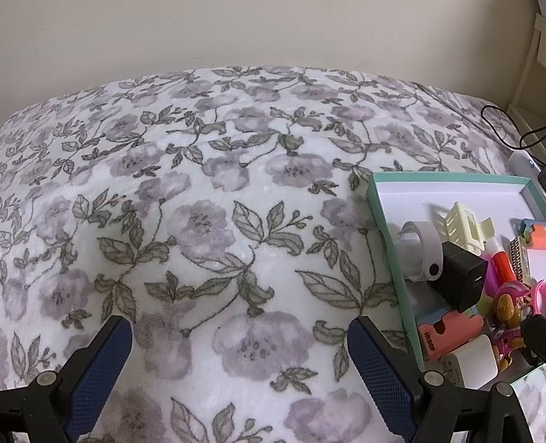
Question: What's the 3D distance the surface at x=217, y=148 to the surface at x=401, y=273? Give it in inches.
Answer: About 10.0 in.

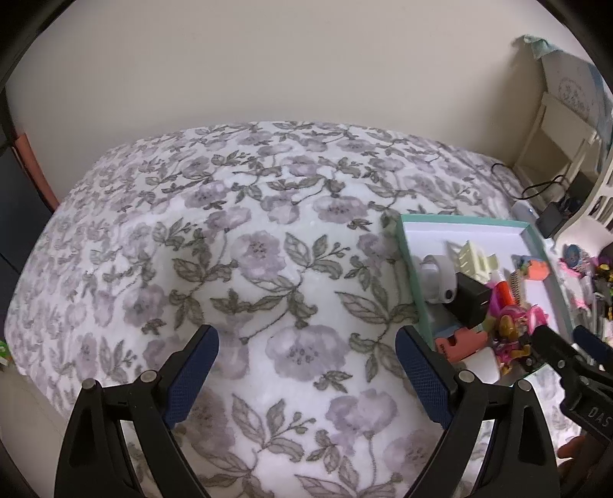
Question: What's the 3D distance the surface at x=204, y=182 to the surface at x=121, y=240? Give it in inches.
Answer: About 7.0 in.

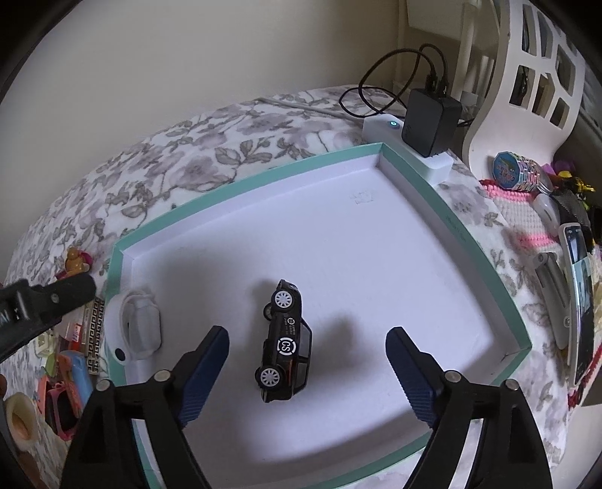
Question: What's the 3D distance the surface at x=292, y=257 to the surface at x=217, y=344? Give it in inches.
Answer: About 3.9 in.

